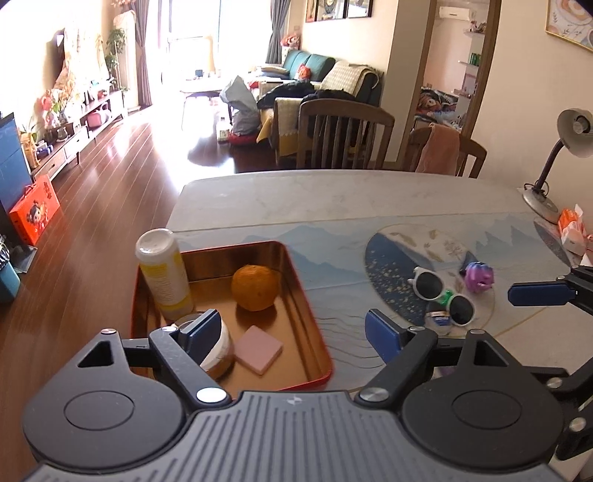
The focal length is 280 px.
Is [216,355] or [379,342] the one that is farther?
[216,355]

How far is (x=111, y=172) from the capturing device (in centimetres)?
210.4

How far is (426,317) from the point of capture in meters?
0.34

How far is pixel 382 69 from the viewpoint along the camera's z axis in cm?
181.3

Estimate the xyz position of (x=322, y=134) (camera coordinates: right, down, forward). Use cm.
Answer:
(14.4, -54.8, 125.8)

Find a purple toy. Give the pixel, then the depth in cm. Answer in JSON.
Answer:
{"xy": [479, 276], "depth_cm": 35.9}

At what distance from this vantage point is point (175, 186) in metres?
1.96

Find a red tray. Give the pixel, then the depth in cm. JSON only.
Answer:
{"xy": [321, 345], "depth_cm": 25.2}

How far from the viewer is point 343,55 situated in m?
2.40

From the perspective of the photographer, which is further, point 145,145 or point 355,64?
point 145,145

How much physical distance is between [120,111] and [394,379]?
448.6 cm

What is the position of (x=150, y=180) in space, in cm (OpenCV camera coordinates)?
(-116.6, -55.3, 201.7)

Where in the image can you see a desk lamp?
(576, 137)

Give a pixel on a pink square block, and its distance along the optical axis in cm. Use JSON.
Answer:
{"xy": [258, 349], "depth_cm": 28.0}

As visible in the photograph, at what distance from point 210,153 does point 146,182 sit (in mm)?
703

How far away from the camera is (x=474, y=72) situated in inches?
82.60

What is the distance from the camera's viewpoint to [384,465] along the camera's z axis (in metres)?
0.04

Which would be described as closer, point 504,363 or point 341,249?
point 504,363

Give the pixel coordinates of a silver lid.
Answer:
(219, 352)

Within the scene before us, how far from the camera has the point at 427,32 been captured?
5.002 ft

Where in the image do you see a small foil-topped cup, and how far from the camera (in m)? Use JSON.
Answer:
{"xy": [437, 319], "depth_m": 0.326}

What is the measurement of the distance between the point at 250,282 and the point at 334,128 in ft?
3.79

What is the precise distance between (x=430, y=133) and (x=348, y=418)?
1240 mm
